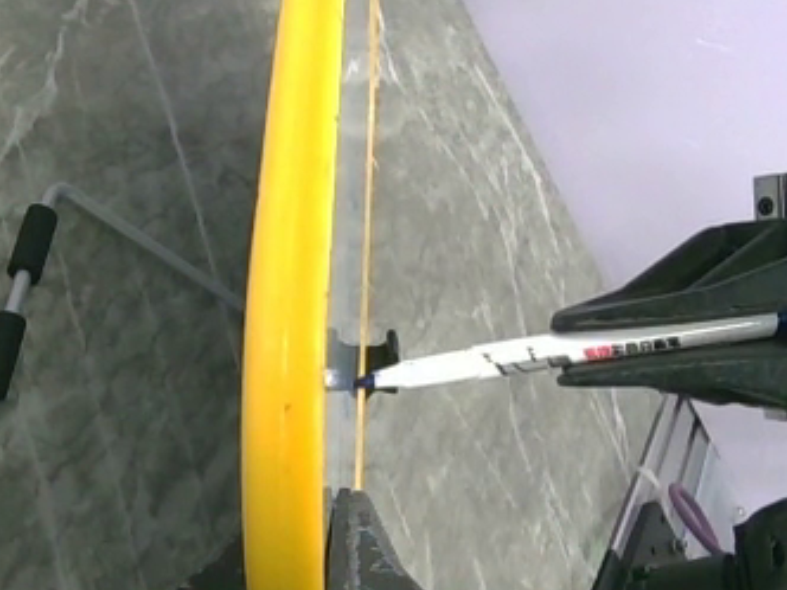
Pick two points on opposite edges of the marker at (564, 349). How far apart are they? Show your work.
Physical span ≈ 12.3 cm
Opposite edges: (358, 379), (780, 319)
Span in pixels = sqrt((780 - 358)^2 + (379 - 319)^2) = 426 px
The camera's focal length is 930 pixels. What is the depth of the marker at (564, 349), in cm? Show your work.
Distance = focal length * physical span / span in pixels = 930 * 12.3 / 426 = 26.9 cm
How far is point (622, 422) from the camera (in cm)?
68.2
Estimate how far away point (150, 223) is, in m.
0.36
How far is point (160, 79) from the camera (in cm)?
38.9
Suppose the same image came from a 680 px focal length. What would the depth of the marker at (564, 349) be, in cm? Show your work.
Distance = focal length * physical span / span in pixels = 680 * 12.3 / 426 = 19.6 cm
